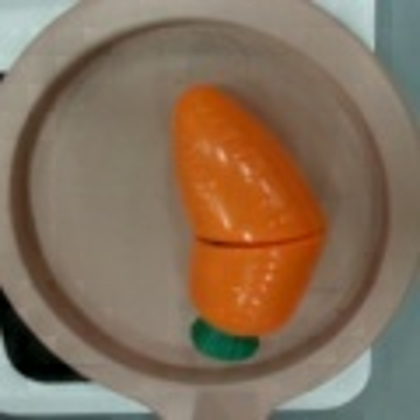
1. 1.8 centimeters wide hole, the carrot at (257, 225) pass or not
nope
2. Estimate how far from the lens the carrot at (257, 225) is. Round it.
I'd say 13 centimeters.
3. How big is the carrot at (257, 225) along its longest side? Round it.
Maybe 6 centimeters.
